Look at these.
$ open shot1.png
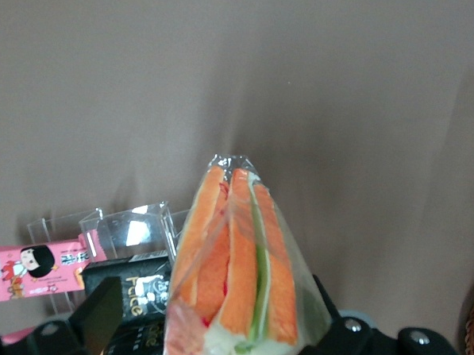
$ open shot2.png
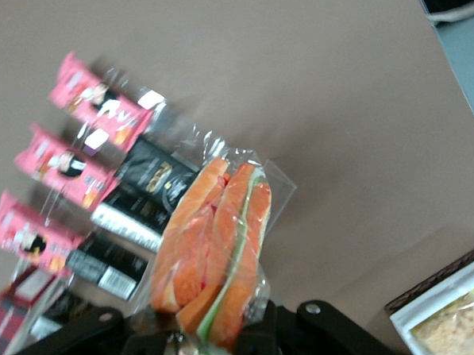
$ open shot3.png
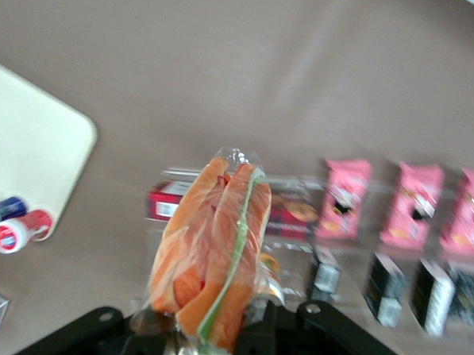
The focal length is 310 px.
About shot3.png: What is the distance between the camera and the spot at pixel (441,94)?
approximately 47.5 centimeters
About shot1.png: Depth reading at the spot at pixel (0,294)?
approximately 28.8 centimeters
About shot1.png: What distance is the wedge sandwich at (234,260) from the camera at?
approximately 12.9 centimeters
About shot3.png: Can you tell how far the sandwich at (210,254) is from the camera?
approximately 12.5 centimeters
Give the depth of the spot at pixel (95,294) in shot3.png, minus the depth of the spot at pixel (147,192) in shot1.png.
25.0 centimeters
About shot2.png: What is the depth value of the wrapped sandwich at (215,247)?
approximately 12.2 centimeters
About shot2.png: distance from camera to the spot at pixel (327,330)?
approximately 9.4 centimeters
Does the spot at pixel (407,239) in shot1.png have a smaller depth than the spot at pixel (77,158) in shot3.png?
yes
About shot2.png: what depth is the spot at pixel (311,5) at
approximately 39.2 centimeters
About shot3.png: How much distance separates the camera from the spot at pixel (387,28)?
approximately 46.5 centimeters
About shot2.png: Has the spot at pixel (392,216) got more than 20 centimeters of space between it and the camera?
yes
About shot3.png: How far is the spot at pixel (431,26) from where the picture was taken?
approximately 45.8 centimeters
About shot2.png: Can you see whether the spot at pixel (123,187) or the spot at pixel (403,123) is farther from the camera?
the spot at pixel (403,123)
